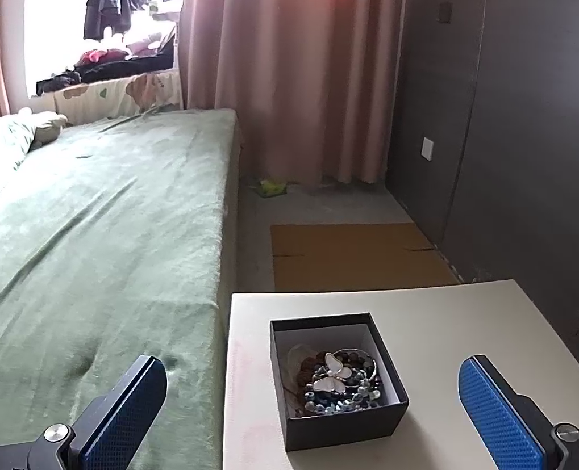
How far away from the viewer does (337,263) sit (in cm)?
129.8

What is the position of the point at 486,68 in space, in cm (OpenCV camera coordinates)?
(64.9, -57.5, 94.6)

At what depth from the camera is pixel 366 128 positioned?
1.71 metres

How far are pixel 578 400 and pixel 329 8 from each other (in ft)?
5.38

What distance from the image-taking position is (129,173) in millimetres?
872

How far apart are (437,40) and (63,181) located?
4.846 ft

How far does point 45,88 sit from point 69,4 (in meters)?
0.57

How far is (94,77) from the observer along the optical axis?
5.163 ft

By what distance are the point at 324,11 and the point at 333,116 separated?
0.53 m

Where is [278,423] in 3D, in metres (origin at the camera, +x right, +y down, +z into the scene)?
(-0.012, 0.175, 0.294)

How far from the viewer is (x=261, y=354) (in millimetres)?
369

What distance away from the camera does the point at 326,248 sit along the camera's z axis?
137.7 centimetres

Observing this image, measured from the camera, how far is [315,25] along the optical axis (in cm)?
139.0

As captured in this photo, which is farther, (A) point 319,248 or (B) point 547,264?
(A) point 319,248

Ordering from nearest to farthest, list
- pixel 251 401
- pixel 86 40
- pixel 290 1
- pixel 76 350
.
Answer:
1. pixel 251 401
2. pixel 76 350
3. pixel 290 1
4. pixel 86 40

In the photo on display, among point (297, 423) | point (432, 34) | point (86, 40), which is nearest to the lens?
point (297, 423)

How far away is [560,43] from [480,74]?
38.7 centimetres

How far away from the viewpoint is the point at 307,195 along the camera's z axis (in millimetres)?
1820

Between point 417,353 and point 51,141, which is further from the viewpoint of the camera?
point 51,141

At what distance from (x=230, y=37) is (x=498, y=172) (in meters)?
1.26

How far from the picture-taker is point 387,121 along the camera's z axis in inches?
67.14

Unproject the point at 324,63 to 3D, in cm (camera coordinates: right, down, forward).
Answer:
(14.9, -79.5, 147.3)

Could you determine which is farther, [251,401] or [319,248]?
[319,248]
